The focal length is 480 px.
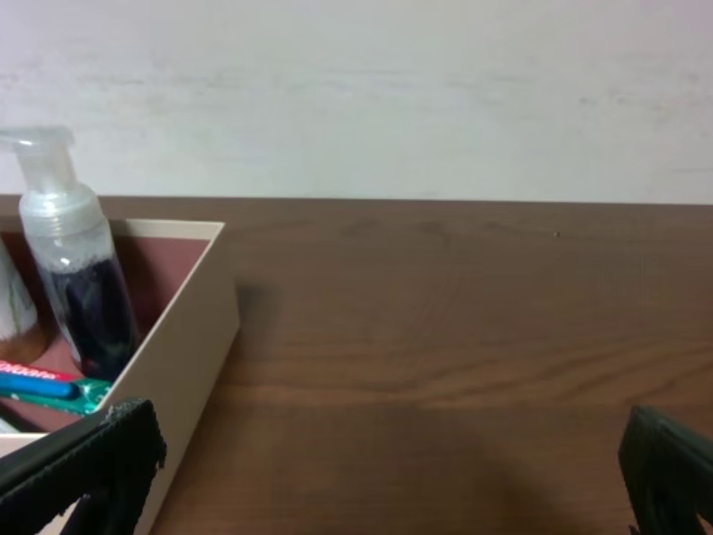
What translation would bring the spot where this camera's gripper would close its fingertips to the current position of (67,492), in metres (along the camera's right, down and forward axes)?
(-0.048, -0.001, -0.021)

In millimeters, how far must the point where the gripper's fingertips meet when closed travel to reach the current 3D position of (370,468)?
201

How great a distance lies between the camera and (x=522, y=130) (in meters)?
0.565

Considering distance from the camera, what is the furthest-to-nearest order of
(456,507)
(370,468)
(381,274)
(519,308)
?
(381,274) > (519,308) > (370,468) > (456,507)

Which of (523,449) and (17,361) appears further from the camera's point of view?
(17,361)

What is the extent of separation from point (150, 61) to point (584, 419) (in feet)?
1.787

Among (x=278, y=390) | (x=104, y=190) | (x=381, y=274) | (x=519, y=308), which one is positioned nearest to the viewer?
(x=278, y=390)

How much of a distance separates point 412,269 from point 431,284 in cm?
3.1

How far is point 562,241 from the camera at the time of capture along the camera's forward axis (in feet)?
1.697

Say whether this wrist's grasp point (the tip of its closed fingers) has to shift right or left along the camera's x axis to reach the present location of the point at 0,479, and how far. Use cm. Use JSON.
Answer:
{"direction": "left", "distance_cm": 5.1}

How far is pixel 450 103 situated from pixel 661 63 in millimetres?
243

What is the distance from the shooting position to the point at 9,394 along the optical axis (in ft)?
1.015

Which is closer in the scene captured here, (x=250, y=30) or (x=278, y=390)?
(x=278, y=390)

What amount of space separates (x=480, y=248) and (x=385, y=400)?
238 mm

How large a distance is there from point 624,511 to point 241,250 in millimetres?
390

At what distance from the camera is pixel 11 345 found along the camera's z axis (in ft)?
1.107

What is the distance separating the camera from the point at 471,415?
1.019ft

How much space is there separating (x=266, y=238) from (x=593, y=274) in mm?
336

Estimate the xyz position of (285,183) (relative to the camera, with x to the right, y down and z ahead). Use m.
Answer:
(-0.087, -0.105, 0.607)

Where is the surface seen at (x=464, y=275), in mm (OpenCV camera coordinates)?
(104, 8, 459)

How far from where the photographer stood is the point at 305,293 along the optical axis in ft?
1.418

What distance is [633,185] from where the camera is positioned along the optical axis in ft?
1.959

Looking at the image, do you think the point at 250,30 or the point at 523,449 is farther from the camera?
the point at 250,30

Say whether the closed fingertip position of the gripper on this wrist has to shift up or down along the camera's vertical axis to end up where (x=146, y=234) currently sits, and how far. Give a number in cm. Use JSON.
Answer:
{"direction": "up", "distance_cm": 5.9}

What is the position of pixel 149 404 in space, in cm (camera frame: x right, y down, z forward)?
(-4.1, 2.7, 9.8)

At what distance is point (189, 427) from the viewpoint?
0.297 m

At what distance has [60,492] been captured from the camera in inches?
2.85
